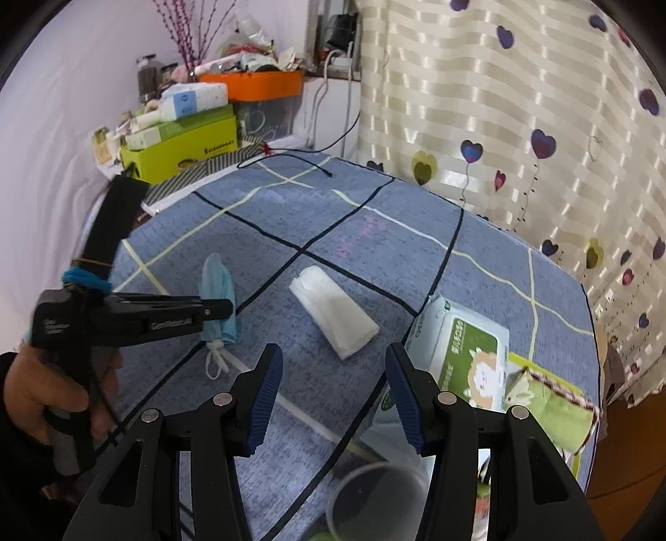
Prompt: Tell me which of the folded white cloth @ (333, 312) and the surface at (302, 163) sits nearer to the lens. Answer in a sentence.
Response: From the camera's viewpoint, the closer of the folded white cloth @ (333, 312) and the surface at (302, 163) is the folded white cloth @ (333, 312).

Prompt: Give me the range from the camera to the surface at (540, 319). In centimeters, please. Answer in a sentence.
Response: The surface at (540, 319) sits 28.9 centimeters from the camera.

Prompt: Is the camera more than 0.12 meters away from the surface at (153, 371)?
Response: yes

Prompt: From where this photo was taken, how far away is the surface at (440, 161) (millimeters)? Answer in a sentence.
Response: The surface at (440, 161) has a depth from the camera of 449 millimeters.

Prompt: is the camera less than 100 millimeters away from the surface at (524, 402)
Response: no

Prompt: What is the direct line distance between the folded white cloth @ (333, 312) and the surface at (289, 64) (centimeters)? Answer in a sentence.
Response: A string stretched from the folded white cloth @ (333, 312) to the surface at (289, 64) would measure 65.5 centimeters.

